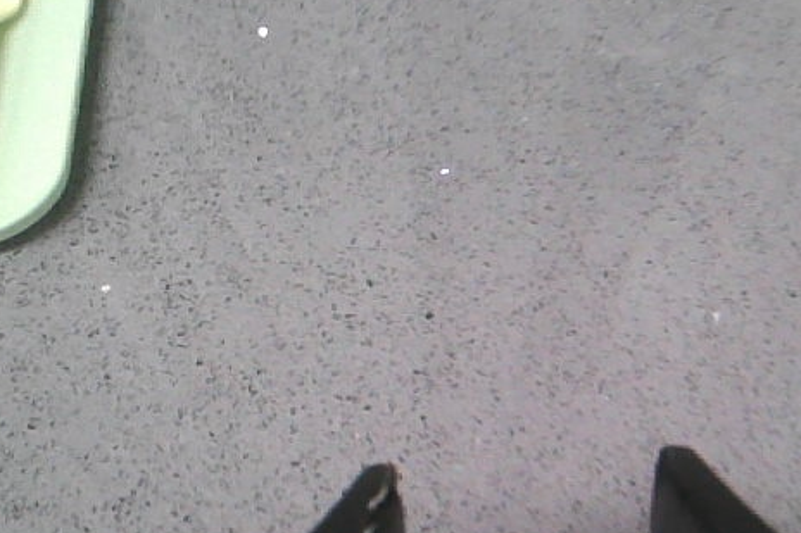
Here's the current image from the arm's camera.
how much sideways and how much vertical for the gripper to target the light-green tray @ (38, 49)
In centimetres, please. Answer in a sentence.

Go 21.0 centimeters left and 3.8 centimeters up.

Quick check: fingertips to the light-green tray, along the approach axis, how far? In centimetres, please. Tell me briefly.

27.8 centimeters.

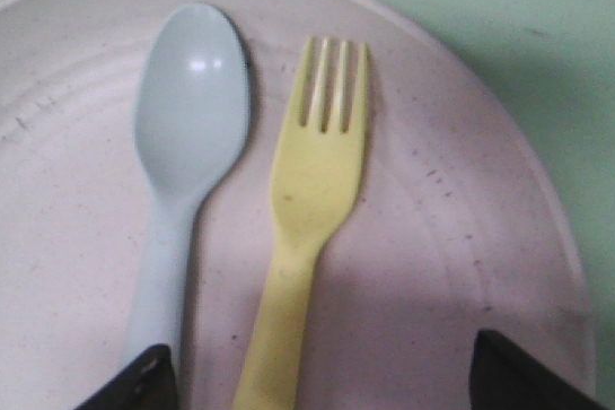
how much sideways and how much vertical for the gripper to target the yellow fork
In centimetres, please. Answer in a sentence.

Go 0.3 centimeters left and 3.6 centimeters up.

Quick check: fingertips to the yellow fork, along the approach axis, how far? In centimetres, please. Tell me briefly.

5.9 centimeters.

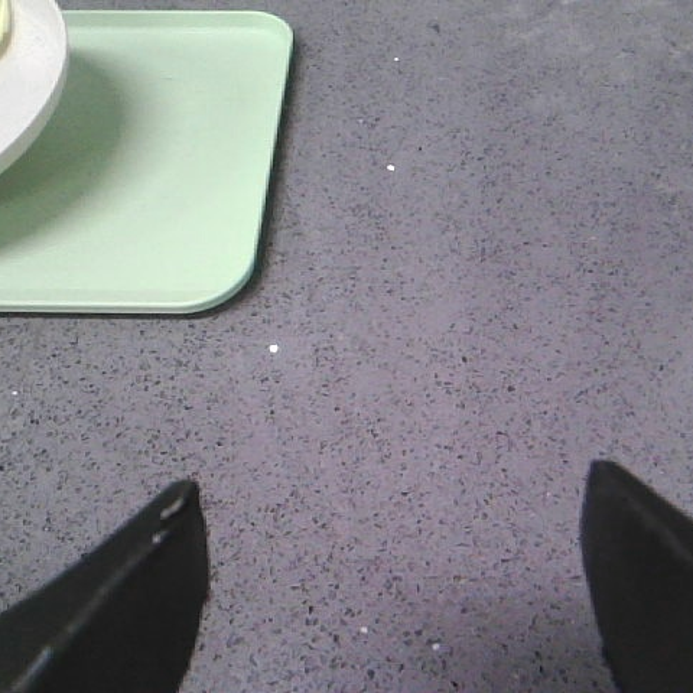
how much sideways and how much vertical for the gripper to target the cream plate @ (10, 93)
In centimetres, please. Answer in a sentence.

Go 21.4 centimeters left and 5.4 centimeters up.

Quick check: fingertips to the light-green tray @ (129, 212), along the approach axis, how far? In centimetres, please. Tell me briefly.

30.6 centimeters.

